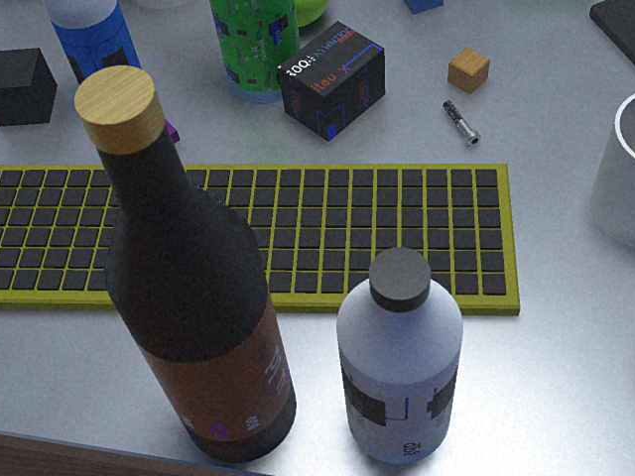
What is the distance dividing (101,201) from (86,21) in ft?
0.46

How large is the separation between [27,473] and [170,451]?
85.0 centimetres

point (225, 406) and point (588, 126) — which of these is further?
point (588, 126)

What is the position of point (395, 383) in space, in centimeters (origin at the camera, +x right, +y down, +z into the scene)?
(4.0, 7.5, 42.1)

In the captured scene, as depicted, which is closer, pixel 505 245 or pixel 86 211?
pixel 505 245

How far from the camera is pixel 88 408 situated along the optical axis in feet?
1.84

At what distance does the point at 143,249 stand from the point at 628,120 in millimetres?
387

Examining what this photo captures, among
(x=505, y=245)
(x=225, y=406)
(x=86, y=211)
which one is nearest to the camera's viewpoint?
(x=225, y=406)

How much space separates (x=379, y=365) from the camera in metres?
0.42

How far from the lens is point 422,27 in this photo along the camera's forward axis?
74.9cm

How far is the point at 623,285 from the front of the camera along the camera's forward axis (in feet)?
1.91

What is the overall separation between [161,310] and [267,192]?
0.27 meters

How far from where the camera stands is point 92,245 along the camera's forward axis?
619 millimetres

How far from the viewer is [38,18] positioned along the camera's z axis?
798 millimetres

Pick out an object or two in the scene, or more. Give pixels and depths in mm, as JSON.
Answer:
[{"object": "bottle", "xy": [399, 358], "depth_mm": 414}, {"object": "keyboard", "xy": [288, 208], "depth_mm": 623}, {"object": "block", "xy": [17, 87], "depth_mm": 681}, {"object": "box", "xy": [332, 80], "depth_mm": 644}]

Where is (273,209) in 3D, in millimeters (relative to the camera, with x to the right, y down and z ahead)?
(-34, -22, 628)

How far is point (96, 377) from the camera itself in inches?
22.64

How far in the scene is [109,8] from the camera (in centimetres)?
64.3
